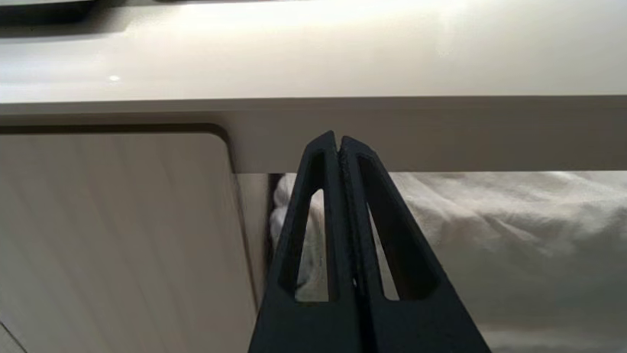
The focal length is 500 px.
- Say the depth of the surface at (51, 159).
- 51.1 centimeters.
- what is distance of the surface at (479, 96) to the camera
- 46.8 centimeters.
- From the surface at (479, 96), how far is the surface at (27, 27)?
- 52.5 centimeters.
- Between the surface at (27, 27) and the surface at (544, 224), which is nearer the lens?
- The surface at (27, 27).
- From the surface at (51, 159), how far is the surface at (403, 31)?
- 40.4 centimeters.
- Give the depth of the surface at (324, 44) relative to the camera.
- 54.1 centimeters.
